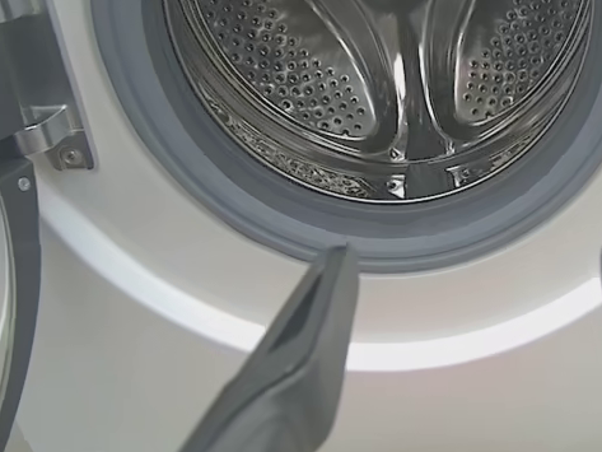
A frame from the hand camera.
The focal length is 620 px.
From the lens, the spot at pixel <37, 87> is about 39.6 centimeters away.
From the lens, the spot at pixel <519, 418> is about 50.2 centimeters away.
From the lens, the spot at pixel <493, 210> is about 41.2 centimeters away.
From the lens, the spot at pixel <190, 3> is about 42.5 centimeters away.
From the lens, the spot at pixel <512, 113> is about 41.5 centimeters away.
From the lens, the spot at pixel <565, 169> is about 38.5 centimeters away.
